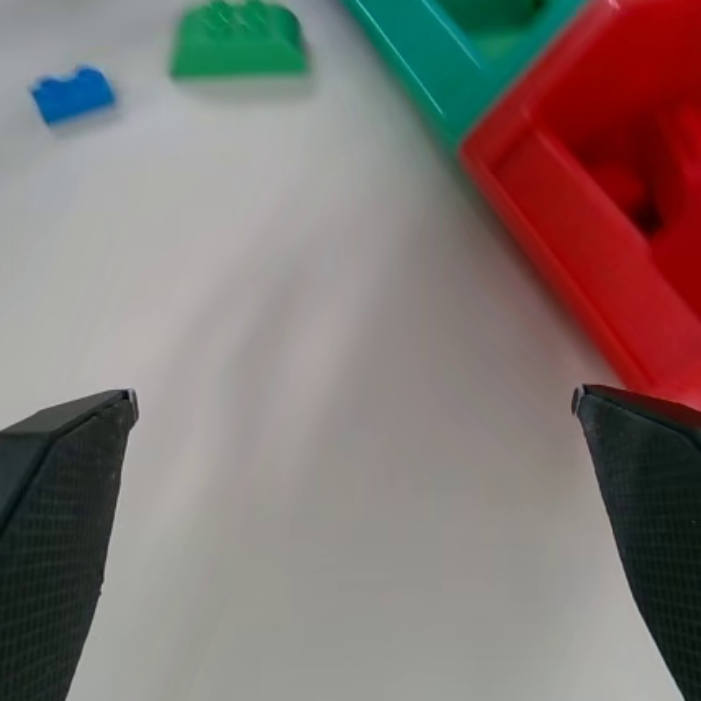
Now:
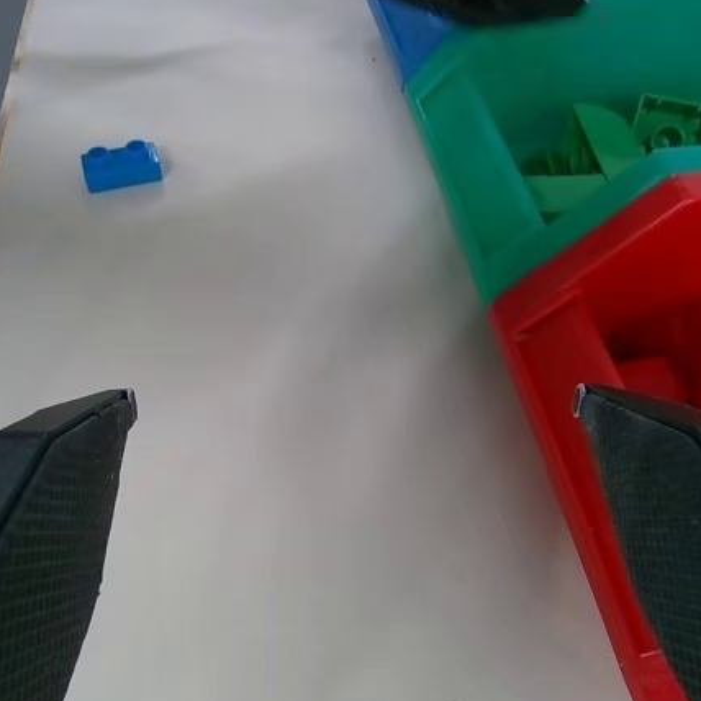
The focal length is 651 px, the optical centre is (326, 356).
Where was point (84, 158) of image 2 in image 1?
[33, 90]
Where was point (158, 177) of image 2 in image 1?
[111, 99]
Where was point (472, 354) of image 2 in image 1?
[450, 207]
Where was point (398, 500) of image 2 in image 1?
[416, 335]
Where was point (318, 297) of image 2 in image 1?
[296, 183]
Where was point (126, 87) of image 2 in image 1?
[53, 31]
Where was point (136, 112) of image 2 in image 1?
[70, 52]
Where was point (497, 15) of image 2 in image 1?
out of view
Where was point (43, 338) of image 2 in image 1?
[37, 262]
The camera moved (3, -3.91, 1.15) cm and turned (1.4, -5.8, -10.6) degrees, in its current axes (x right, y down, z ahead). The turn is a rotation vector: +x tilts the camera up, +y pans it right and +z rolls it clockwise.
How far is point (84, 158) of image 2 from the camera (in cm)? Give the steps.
Same point in image 1: (33, 90)
Lens distortion: small
Corrected for the turn = (33, 90) rotated by (-1.4, 5.8, 10.6) degrees = (160, 76)
Shift in y = 76 - 158 = -82 px
Pixels from centre = 76 - 356 = -280 px
Depth = (focal length * move down - pixels from centre * move ahead) / shift = (651 * (-3.91) - (-280) * 1.15) / (-82) = (-2545.41 - (-322)) / (-82) = -2223.41 / (-82) = 27.1 cm
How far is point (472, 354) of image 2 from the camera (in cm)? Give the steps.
Same point in image 1: (450, 207)
Lens distortion: small
Corrected for the turn = (450, 207) rotated by (-1.4, 5.8, 10.6) degrees = (543, 252)
Shift in y = 252 - 354 = -102 px
Pixels from centre = 252 - 356 = -104 px
Depth = (focal length * move down - pixels from centre * move ahead) / shift = (651 * (-3.91) - (-104) * 1.15) / (-102) = (-2545.41 - (-119.6)) / (-102) = -2425.81 / (-102) = 23.8 cm
